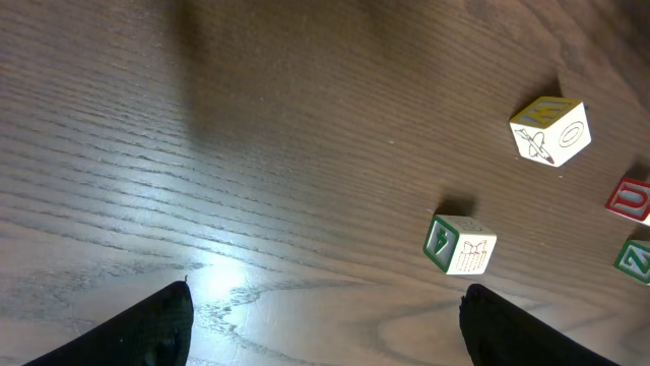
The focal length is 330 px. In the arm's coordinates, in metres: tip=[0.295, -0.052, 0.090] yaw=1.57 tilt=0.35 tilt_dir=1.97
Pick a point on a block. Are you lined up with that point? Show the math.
Block: at (549, 126)
Going straight down, the gripper lands at: (269, 188)
Error right in the picture: about 0.162 m
Error up in the picture: about 0.034 m
Picture right, in the arm's axes = (cos(yaw), sin(yaw)) = (cos(1.57), sin(1.57)) = (0.001, 1.000)
Picture up, in the arm's axes = (-sin(yaw), cos(yaw)) = (-1.000, 0.001)
Move = error right * picture right + error up * picture up = 0.162 * (0.001, 1.000) + 0.034 * (-1.000, 0.001) = (-0.034, 0.162) m
Target = tip + move = (0.295, -0.052) + (-0.034, 0.162) = (0.261, 0.110) m
Length of the move = sqrt((-0.034)^2 + 0.162^2) = 0.166 m
Lined up (within 0.02 m)? 0.166 >= 0.02, so no
